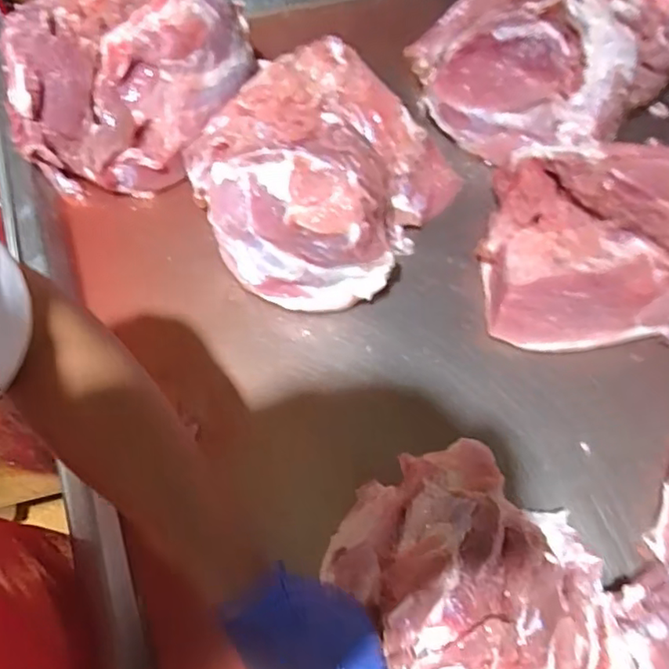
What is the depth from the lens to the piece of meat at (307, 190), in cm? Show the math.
Opposite edges: (225, 105), (389, 283)
Real size across the line of sight ≈ 23.4 cm
Apparent size = √((389 - 225)² + (283 - 105)²) = 242 px
Focal length ≈ 600 px
Distance = focal length · real size / apparent size = 600 · 23.4 / 242 = 58.0 cm
